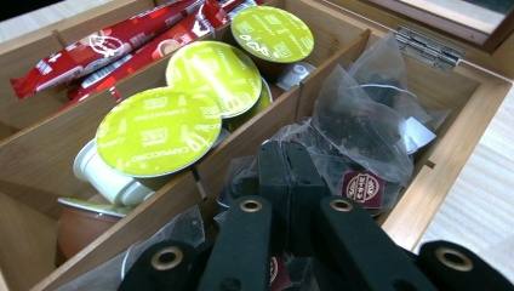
To move the box seen at [41, 143] closer to the middle of the picture, which way would it have to go, left or right?

Right.

If the goal is to get the lid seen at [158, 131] farther from the photo's vertical midline, should I tap its left or right side?

Right.

